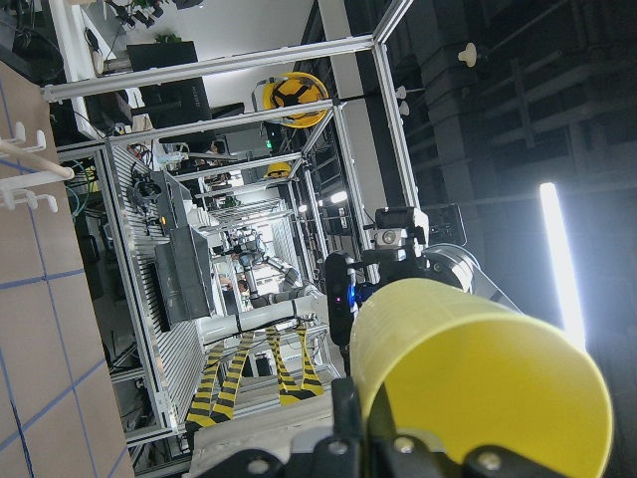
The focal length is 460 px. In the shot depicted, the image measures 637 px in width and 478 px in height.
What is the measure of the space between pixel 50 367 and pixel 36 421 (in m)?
0.124

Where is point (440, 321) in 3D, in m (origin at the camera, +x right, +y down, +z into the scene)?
(0.036, 0.024, 0.138)

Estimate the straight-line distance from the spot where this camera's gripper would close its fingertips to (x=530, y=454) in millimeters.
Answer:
72

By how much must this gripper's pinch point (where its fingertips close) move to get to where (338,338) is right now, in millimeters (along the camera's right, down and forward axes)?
(3, 29, 248)

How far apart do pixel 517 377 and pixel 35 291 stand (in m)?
0.976

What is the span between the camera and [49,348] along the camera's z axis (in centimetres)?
91.6

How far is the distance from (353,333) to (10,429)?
76.7 centimetres

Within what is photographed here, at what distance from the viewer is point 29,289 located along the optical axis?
891 millimetres

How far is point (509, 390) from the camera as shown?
0.180 m

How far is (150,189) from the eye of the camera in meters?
2.064

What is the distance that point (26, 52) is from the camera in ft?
3.680

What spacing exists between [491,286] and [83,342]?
0.978m

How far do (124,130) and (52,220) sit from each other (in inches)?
47.40

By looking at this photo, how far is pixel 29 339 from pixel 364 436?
3.005 feet

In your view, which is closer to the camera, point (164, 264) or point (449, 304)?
point (449, 304)

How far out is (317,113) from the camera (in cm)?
200.9

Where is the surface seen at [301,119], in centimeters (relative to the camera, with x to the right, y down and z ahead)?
(-8.8, -53.0, 200.8)

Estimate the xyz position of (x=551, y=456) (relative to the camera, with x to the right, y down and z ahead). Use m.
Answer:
(0.082, 0.077, 0.163)

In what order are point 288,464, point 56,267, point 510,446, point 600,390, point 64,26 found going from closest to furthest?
point 288,464 → point 600,390 → point 510,446 → point 56,267 → point 64,26

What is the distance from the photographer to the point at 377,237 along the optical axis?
12.40 inches

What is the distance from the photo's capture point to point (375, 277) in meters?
0.417

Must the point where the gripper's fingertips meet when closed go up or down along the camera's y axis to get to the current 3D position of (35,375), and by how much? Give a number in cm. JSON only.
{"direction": "down", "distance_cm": 18.9}

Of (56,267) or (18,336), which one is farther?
(56,267)

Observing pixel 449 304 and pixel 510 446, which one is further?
pixel 510 446

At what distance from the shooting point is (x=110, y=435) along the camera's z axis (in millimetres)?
1133

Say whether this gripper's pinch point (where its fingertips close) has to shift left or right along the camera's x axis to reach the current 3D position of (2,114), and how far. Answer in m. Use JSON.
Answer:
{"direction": "left", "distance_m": 0.658}

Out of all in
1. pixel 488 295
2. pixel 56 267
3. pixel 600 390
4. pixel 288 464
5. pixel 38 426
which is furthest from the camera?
pixel 56 267
